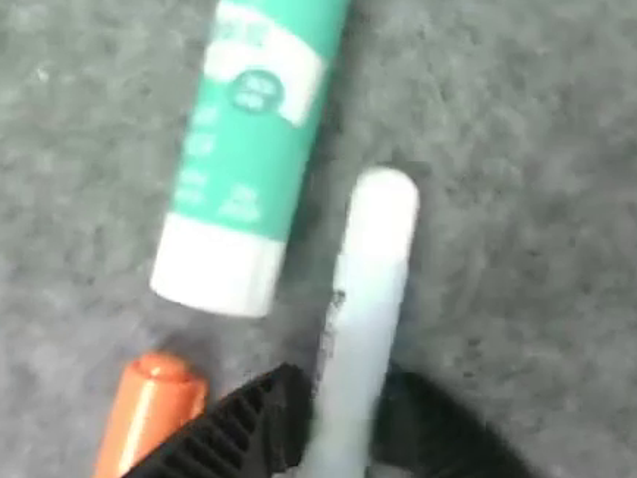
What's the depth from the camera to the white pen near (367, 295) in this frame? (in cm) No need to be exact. about 11 cm
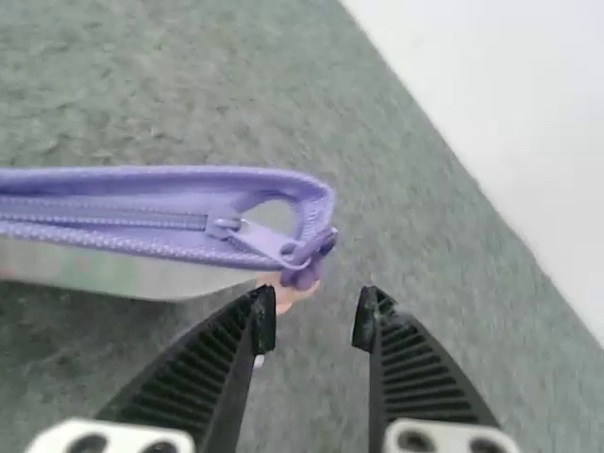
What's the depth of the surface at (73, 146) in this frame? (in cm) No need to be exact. about 31 cm
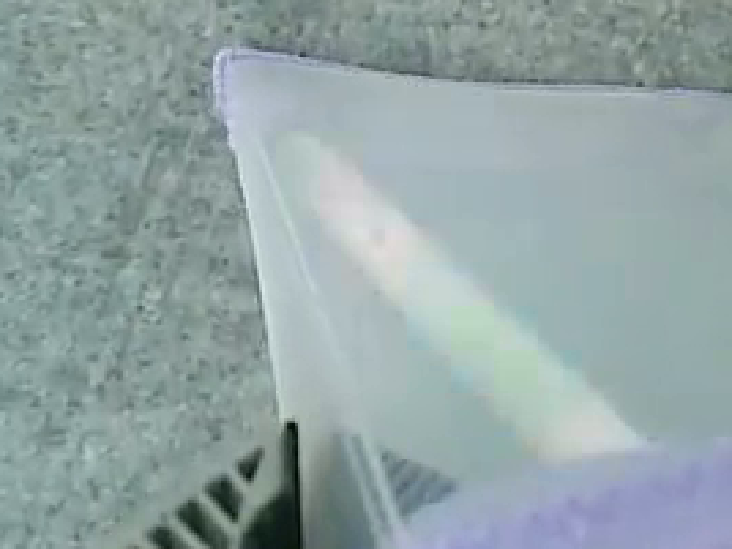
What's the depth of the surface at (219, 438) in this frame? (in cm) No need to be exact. about 28 cm
